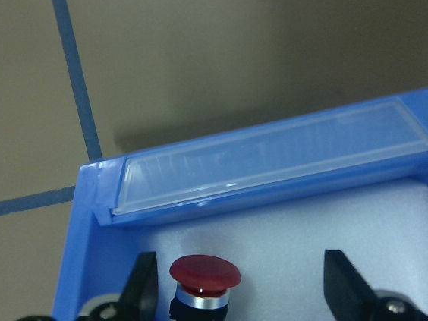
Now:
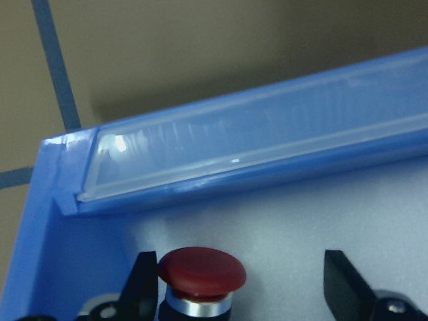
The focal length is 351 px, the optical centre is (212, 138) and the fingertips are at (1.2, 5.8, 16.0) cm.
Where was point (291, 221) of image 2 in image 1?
[278, 233]
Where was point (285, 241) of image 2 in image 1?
[273, 250]
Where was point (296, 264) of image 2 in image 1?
[282, 269]
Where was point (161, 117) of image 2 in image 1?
[175, 148]
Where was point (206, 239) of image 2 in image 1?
[209, 248]
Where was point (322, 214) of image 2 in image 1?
[303, 228]
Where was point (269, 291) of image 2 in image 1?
[260, 292]
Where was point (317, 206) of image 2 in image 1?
[300, 221]
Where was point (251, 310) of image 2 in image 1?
[245, 308]
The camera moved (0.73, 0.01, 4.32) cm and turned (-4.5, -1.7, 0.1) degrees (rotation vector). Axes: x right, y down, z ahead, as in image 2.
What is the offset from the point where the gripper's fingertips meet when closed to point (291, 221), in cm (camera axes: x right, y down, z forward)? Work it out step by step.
Match in image 1: (278, 233)
Lens distortion: small
Corrected for the turn = (278, 233) rotated by (4.5, 1.7, -0.1) degrees = (288, 204)
Parallax in y = 204 - 221 = -17 px
Pixels from centre = 204 - 138 = 66 px
Depth = (focal length * move down - pixels from centre * move ahead) / parallax = (351 * 0.01 - 66 * 4.32) / (-17) = (3.51 - 285.12) / (-17) = -281.61 / (-17) = 16.6 cm
Right of the camera = (x - centre x) * depth / focal length = (291 - 212) * 16.6 / 351 = 3.7 cm
Down from the camera = (y - centre y) * depth / focal length = (221 - 138) * 16.6 / 351 = 3.9 cm
Offset = (right, down, depth) - fingertips = (3.7, 3.9, 16.6) - (1.2, 5.8, 16.0) = (2.5, -1.9, 0.6) cm
Between the fingers? no
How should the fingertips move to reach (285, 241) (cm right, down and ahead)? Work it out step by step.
Match in image 1: (273, 250)
Lens distortion: small
Corrected for the turn = (273, 250) rotated by (4.5, 1.7, -0.1) degrees = (283, 221)
Parallax in y = 221 - 241 = -20 px
Pixels from centre = 221 - 138 = 83 px
Depth = (focal length * move down - pixels from centre * move ahead) / parallax = (351 * 0.01 - 83 * 4.32) / (-20) = (3.51 - 358.56) / (-20) = -355.05 / (-20) = 17.8 cm
Right of the camera = (x - centre x) * depth / focal length = (285 - 212) * 17.8 / 351 = 3.7 cm
Down from the camera = (y - centre y) * depth / focal length = (241 - 138) * 17.8 / 351 = 5.2 cm
Offset = (right, down, depth) - fingertips = (3.7, 5.2, 17.8) - (1.2, 5.8, 16.0) = (2.5, -0.6, 1.8) cm
Between the fingers? no
